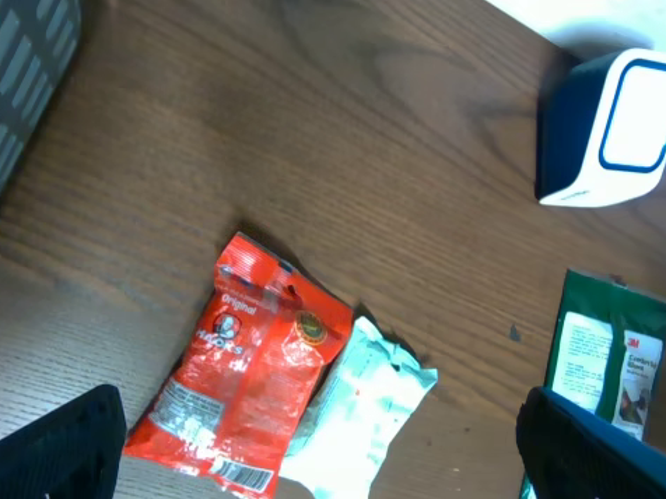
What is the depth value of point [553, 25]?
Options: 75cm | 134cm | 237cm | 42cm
42cm
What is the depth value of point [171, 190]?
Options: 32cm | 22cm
32cm
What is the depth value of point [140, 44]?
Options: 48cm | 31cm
31cm
